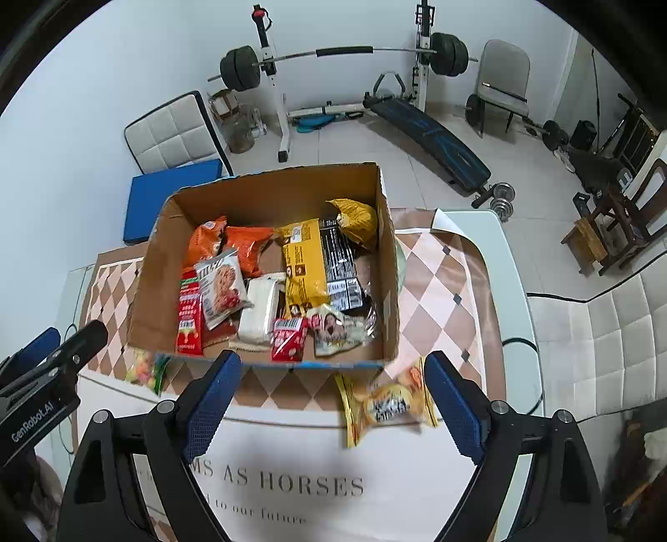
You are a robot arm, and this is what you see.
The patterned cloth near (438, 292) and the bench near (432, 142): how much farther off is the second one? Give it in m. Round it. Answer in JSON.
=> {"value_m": 0.94}
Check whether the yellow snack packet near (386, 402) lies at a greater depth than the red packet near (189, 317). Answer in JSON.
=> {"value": false}
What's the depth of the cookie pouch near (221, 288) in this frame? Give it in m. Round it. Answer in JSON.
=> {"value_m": 0.33}
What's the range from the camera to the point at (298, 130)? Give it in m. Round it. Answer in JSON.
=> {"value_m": 1.72}
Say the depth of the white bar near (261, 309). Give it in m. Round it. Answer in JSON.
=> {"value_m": 0.33}
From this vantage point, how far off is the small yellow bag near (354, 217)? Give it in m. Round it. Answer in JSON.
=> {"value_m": 0.34}
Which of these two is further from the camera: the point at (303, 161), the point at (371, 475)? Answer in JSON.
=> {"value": "point at (303, 161)"}
